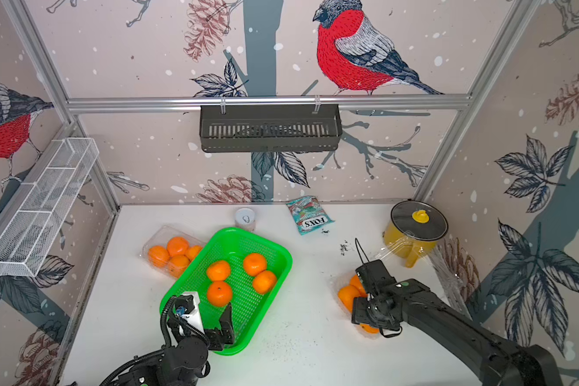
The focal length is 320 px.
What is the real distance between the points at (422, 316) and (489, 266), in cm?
46.7
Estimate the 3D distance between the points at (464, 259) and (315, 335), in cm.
53.5
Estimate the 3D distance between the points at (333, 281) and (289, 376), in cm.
29.6
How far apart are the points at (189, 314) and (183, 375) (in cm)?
11.2
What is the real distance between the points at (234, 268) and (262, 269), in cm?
10.5
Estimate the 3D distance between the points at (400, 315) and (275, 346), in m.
0.38
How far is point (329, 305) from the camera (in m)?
0.97
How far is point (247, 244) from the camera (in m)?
1.03
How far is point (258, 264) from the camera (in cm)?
98.6
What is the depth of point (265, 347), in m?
0.88
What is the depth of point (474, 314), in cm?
97.4
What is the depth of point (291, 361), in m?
0.85
